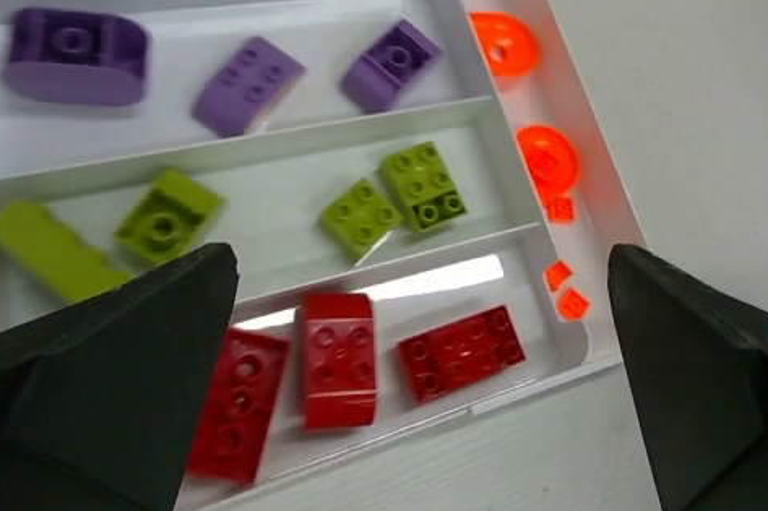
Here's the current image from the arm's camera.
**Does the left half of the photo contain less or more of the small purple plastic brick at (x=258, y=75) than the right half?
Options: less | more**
more

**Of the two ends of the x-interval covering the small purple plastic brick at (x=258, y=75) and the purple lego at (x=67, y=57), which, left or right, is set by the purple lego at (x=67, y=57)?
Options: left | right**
left

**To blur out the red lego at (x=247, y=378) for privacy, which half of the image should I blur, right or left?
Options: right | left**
left

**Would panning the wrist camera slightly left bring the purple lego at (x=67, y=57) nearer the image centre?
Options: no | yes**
yes

